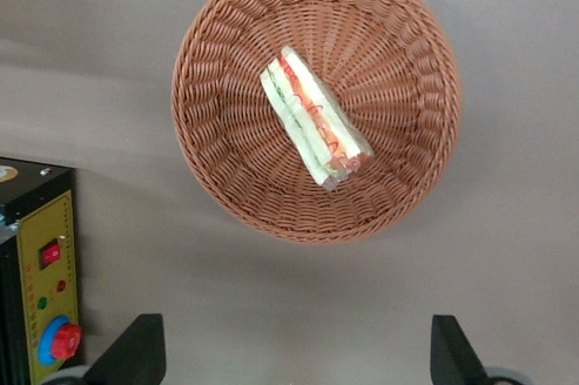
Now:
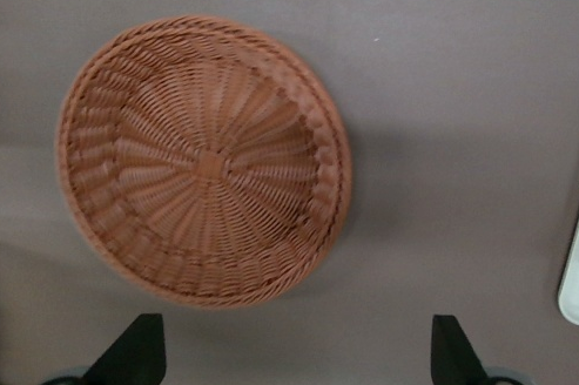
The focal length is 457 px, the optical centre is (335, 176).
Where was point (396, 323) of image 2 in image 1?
[471, 267]
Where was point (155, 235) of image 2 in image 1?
[253, 172]
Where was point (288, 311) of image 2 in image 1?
[370, 252]
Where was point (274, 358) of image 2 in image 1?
[351, 296]
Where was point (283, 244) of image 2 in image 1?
[377, 187]
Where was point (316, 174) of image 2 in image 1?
[417, 120]
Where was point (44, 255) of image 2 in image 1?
[137, 188]
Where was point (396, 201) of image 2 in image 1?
[486, 151]
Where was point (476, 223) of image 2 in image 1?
[559, 176]
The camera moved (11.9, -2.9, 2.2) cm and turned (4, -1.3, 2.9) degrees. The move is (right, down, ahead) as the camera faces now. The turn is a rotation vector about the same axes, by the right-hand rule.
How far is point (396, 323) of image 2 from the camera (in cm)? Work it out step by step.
Same point in image 1: (471, 267)
Lens distortion: small
Corrected for the turn = (471, 267) rotated by (-4, 1.3, -2.9) degrees = (490, 294)
Disparity in x = 490 - 396 = 94 px
Pixels from centre = 490 - 335 = 155 px
Depth = (focal length * move right - pixels from centre * move ahead) / disparity = (457 * 11.9 - 155 * 2.2) / 94 = (5438.3 - 341) / 94 = 5097.3 / 94 = 54.2 cm
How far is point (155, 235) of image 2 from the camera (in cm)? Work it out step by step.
Same point in image 1: (253, 172)
Lens distortion: small
Corrected for the turn = (253, 172) rotated by (-4, 1.3, -2.9) degrees = (264, 208)
Disparity in x = 264 - 155 = 109 px
Pixels from centre = 264 - 335 = -71 px
Depth = (focal length * move right - pixels from centre * move ahead) / disparity = (457 * 11.9 - (-71) * 2.2) / 109 = (5438.3 - (-156.2)) / 109 = 5594.5 / 109 = 51.3 cm
